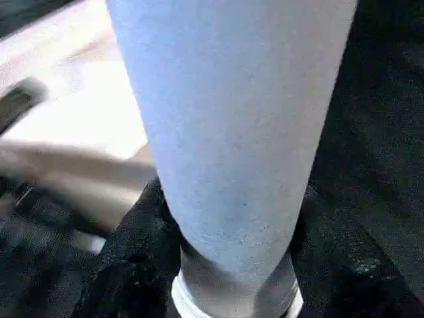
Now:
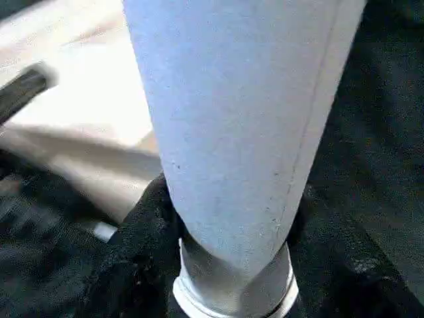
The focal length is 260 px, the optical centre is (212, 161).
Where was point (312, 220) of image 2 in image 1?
on the gripper
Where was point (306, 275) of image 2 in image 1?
on the gripper
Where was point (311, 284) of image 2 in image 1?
on the gripper
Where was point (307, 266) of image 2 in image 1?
on the gripper
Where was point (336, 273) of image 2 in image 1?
on the gripper
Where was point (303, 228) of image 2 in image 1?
on the gripper
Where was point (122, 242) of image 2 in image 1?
on the gripper
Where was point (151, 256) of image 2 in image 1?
on the gripper
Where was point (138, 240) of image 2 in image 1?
on the gripper
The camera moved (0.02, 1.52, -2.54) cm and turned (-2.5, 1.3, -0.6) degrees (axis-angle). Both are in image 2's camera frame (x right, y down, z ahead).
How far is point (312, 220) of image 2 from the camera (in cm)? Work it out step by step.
Match in image 1: it moves with the camera, so can't triangulate
Depth by eye ≈ 7.9 cm
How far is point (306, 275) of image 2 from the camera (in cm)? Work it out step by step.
Match in image 1: it moves with the camera, so can't triangulate
Depth by eye ≈ 7.9 cm
